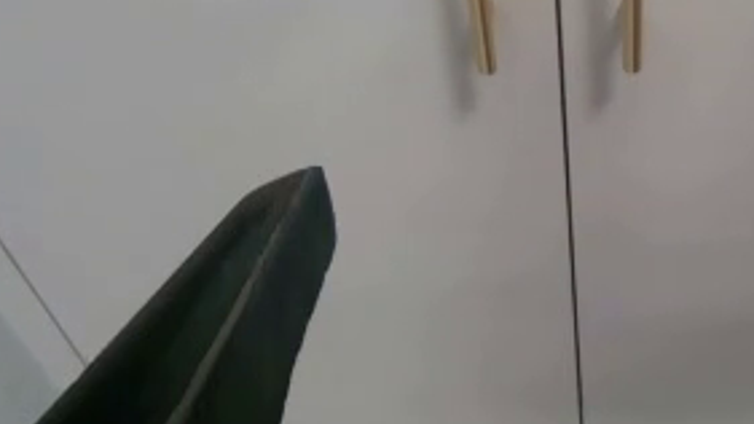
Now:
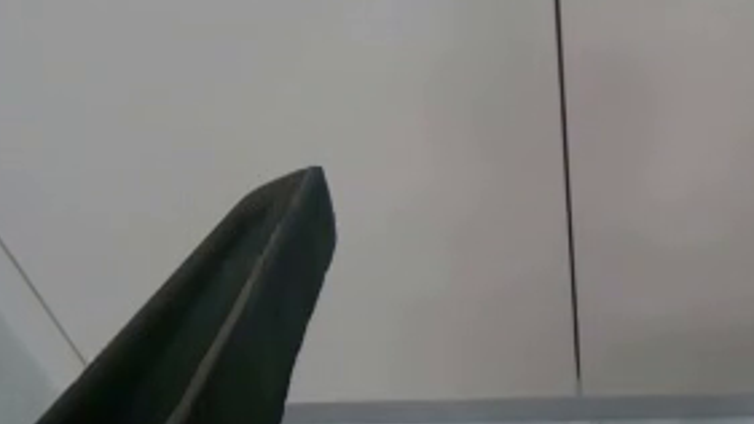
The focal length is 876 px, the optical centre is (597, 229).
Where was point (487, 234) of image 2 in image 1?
[501, 329]
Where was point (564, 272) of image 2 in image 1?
[570, 359]
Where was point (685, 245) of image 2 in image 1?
[679, 337]
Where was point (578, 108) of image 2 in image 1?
[583, 230]
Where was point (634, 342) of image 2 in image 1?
[633, 415]
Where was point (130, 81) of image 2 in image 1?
[189, 209]
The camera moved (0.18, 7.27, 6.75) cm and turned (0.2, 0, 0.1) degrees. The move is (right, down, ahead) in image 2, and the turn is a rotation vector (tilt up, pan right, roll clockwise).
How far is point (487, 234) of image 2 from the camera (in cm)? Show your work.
Match in image 1: (501, 329)
Lens distortion: small
Without the rotation = (501, 329) rotated by (-0.2, 0, -0.1) degrees = (501, 332)
Disparity in y = 332 - 234 = 98 px
Pixels from centre = 332 - 229 = 103 px
Depth = (focal length * move down - pixels from centre * move ahead) / disparity = (876 * 7.27 - 103 * 6.75) / 98 = (6368.52 - 695.25) / 98 = 5673.27 / 98 = 57.9 cm
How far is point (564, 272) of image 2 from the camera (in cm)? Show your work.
Match in image 1: (570, 359)
Lens distortion: small
Without the rotation = (570, 359) rotated by (-0.2, 0, -0.1) degrees = (570, 362)
Disparity in y = 362 - 272 = 90 px
Pixels from centre = 362 - 229 = 133 px
Depth = (focal length * move down - pixels from centre * move ahead) / disparity = (876 * 7.27 - 133 * 6.75) / 90 = (6368.52 - 897.75) / 90 = 5470.77 / 90 = 60.8 cm
